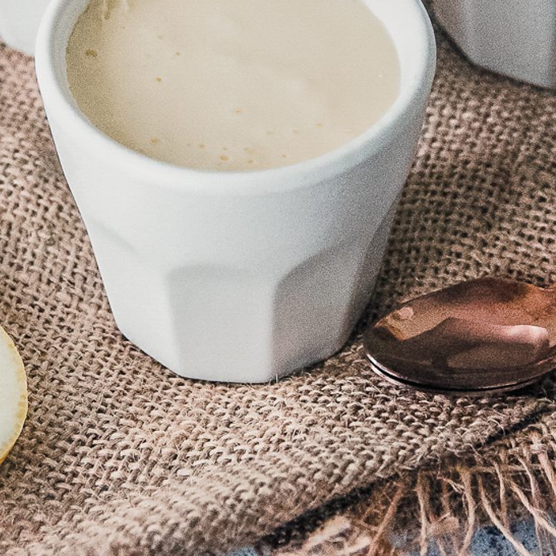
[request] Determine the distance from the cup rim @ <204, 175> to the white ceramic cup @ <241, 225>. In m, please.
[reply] About 0.014 m.
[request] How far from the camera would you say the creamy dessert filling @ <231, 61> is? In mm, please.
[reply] Somewhere near 409 mm.
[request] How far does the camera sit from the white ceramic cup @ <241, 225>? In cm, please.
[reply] Around 38.4 cm.
